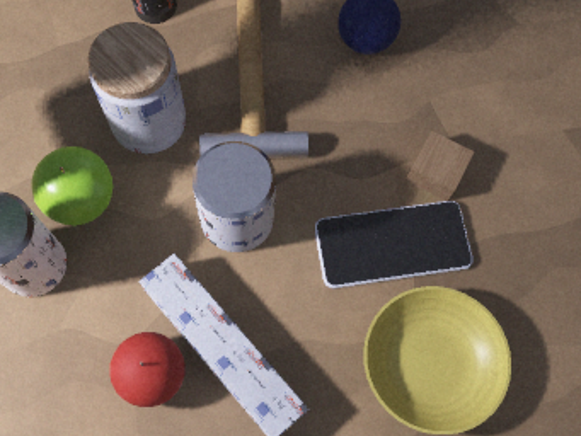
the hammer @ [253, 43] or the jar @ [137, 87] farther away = hammer
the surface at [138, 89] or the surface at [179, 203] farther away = surface at [179, 203]
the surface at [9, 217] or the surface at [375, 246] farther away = surface at [375, 246]
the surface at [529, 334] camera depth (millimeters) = 722
